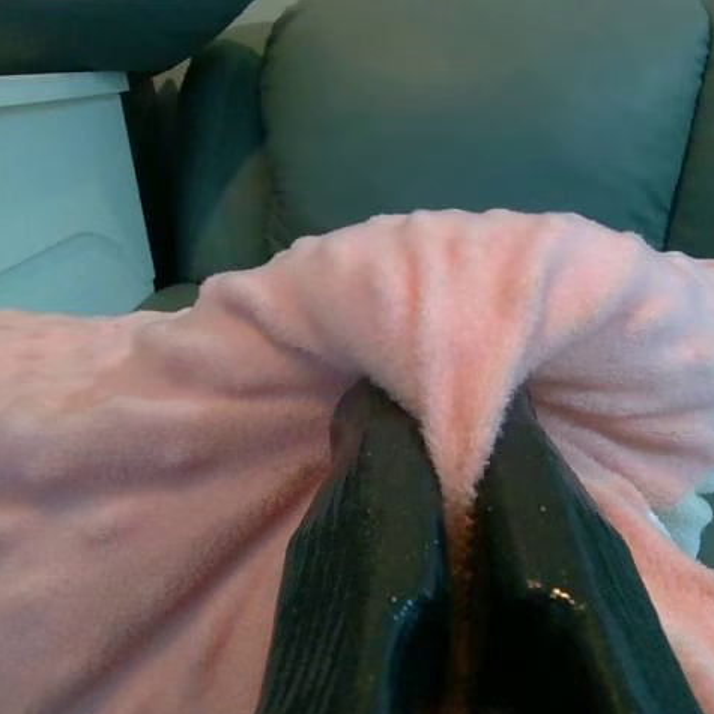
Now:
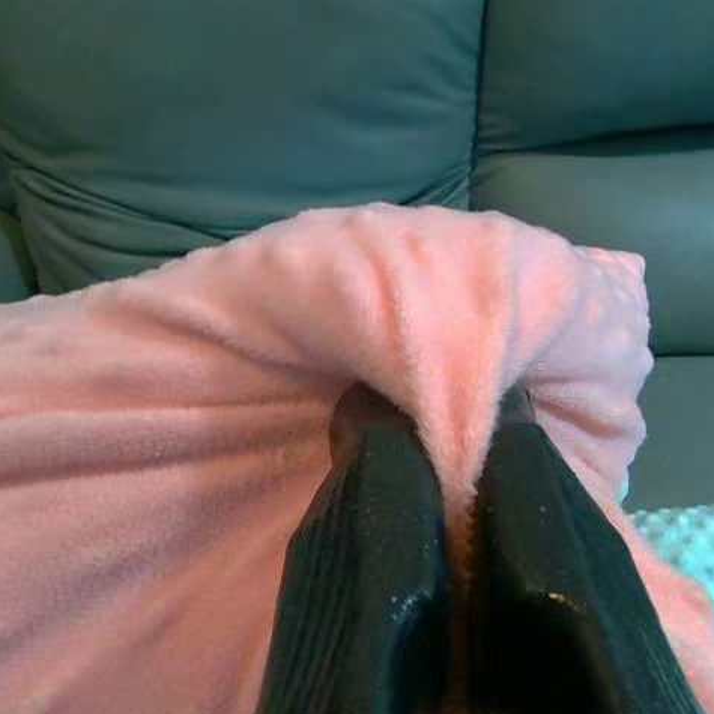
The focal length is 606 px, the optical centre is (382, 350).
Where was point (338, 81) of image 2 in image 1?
hidden
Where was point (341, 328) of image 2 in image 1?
moved
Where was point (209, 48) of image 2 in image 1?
[464, 196]
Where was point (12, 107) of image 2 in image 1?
[296, 225]
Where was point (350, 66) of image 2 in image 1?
hidden
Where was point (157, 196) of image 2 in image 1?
hidden
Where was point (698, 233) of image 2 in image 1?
out of view
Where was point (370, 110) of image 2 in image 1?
hidden
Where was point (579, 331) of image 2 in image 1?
moved
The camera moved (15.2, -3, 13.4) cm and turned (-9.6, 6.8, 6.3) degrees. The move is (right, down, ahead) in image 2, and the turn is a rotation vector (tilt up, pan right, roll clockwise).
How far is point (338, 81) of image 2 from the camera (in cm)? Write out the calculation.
Match in image 1: hidden, so can't triangulate
Depth by eye ~ 61.3 cm
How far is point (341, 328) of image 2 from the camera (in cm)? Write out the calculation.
Match in image 1: it moved, so can't triangulate
Depth by eye ~ 9.4 cm
